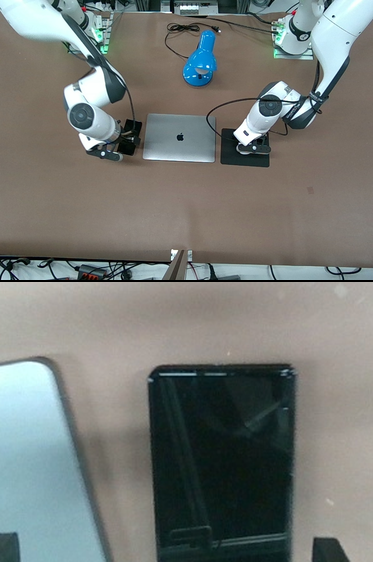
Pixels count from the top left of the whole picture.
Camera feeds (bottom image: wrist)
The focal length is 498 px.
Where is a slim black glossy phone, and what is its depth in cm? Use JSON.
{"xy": [222, 501], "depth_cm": 24.9}
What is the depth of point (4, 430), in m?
0.247
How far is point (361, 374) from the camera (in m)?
0.239
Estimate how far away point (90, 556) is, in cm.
26.6
